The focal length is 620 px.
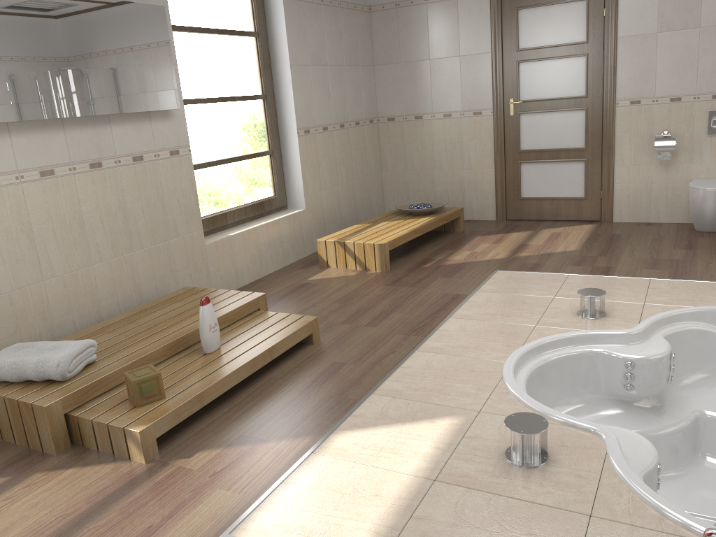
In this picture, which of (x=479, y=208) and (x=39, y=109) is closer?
(x=39, y=109)

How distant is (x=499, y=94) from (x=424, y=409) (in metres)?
3.99

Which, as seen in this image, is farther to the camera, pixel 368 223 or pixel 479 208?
pixel 479 208

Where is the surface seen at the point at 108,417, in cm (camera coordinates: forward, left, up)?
(245, 99, -59)

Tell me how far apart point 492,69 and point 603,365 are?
3474 millimetres

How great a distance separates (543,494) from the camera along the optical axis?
1979 mm

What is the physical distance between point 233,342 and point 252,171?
7.07 feet

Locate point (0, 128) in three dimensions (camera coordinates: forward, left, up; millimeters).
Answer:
(2952, 1703, 668)

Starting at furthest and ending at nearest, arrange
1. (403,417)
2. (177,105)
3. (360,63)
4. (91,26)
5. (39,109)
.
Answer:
(360,63), (177,105), (91,26), (39,109), (403,417)

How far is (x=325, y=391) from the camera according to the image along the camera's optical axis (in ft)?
9.25

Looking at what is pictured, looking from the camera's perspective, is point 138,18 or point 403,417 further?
point 138,18

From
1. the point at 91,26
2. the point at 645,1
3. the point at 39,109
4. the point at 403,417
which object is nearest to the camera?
the point at 403,417

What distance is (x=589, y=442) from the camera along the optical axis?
2.24 m

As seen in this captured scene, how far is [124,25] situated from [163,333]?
68.5 inches

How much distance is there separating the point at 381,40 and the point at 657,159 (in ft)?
9.23

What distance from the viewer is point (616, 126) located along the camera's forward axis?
211 inches

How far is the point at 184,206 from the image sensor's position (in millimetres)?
4045

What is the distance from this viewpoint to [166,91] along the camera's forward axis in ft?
12.3

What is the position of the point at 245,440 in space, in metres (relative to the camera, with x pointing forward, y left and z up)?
(2.46, 0.45, -0.68)

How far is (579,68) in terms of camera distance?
5.41 m

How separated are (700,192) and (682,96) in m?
0.88

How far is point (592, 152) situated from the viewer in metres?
5.53

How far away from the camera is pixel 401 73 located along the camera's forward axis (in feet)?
20.2
